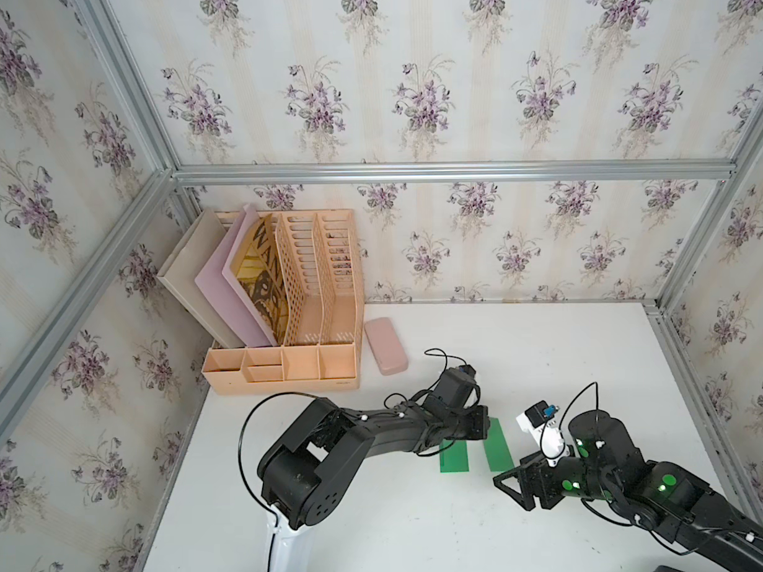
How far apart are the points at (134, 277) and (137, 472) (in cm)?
37.5
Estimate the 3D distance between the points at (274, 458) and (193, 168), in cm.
72.9
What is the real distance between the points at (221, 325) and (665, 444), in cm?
99.6
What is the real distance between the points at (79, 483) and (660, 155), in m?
1.253
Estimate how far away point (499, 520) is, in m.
0.864
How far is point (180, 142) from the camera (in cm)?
93.0
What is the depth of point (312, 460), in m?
0.542
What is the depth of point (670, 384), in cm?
108.4
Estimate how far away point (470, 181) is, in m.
1.029
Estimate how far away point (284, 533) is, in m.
0.549
